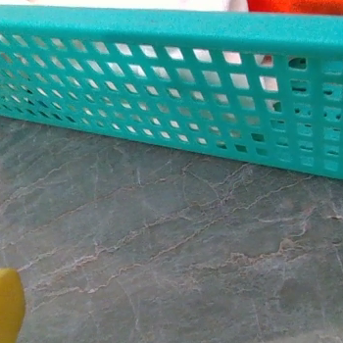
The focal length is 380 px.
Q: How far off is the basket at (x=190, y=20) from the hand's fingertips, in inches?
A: 2.8in
